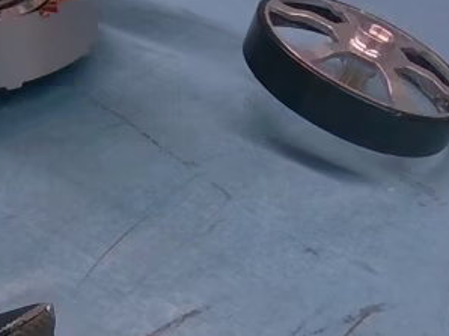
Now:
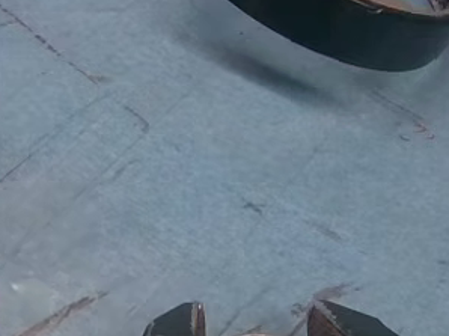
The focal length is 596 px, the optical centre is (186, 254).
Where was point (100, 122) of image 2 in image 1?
[194, 194]
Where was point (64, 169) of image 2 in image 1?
[171, 225]
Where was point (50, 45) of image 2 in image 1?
[153, 141]
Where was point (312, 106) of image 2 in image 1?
[351, 183]
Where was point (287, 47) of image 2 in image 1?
[329, 142]
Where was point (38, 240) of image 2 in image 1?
[158, 272]
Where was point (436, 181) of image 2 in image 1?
[447, 236]
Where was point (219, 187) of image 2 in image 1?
[285, 238]
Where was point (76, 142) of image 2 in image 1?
[178, 207]
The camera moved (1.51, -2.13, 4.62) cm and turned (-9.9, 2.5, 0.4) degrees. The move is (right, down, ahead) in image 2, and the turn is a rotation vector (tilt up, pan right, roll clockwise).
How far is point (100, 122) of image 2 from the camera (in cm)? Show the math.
Same point in image 1: (194, 194)
Lens distortion: small
With the camera's turn undone = (194, 194) rotated by (9.9, -2.5, -0.4) degrees = (167, 87)
Parallax in x = 167 − 100 = 67 px
Pixels from centre = 167 − 186 = -19 px
Depth = (focal length × move right − pixels from centre × move ahead) / parallax = (596 × 1.51 − (-19) × 4.62) / 67 = (899.96 − (-87.78)) / 67 = 987.74 / 67 = 14.7 cm
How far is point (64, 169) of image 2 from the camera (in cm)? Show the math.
Same point in image 1: (171, 225)
Lens distortion: small
With the camera's turn undone = (171, 225) rotated by (9.9, -2.5, -0.4) degrees = (144, 120)
Parallax in x = 144 − 64 = 80 px
Pixels from centre = 144 − 186 = -42 px
Depth = (focal length × move right − pixels from centre × move ahead) / parallax = (596 × 1.51 − (-42) × 4.62) / 80 = (899.96 − (-194.04)) / 80 = 1094 / 80 = 13.7 cm
